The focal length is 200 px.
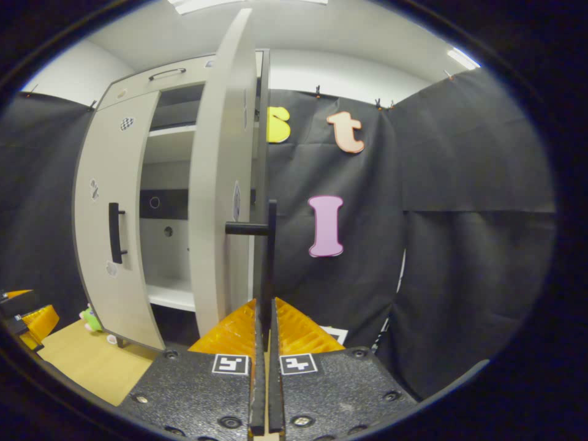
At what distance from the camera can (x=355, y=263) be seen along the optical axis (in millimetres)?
960

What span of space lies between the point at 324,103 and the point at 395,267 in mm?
1101

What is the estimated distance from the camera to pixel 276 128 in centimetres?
89.2

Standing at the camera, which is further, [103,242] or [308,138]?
[308,138]

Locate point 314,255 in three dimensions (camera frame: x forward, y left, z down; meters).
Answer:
(0.911, -0.100, 0.183)

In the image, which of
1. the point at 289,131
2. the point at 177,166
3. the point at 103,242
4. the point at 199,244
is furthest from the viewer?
the point at 289,131

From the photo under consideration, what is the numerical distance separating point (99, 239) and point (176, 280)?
1.200ft

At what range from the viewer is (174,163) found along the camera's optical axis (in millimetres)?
601

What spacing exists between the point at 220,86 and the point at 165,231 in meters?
0.69

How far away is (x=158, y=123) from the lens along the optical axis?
1.674ft

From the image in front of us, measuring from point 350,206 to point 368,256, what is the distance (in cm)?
31.0

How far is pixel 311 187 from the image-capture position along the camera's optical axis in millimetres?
918

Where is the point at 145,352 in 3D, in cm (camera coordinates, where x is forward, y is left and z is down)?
(38.6, 49.7, 54.1)

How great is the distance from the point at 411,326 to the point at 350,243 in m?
0.68

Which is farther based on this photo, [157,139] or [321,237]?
[321,237]

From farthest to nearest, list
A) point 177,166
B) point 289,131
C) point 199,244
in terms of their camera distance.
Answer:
1. point 289,131
2. point 177,166
3. point 199,244

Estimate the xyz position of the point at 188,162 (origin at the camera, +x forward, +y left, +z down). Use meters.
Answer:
(0.607, 0.373, -0.243)

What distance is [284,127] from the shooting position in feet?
2.94

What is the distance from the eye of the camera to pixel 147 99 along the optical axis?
0.964 feet

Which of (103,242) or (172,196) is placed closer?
(103,242)

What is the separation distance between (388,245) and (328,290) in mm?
412

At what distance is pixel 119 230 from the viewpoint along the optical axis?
0.28m

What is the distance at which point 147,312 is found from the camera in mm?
327
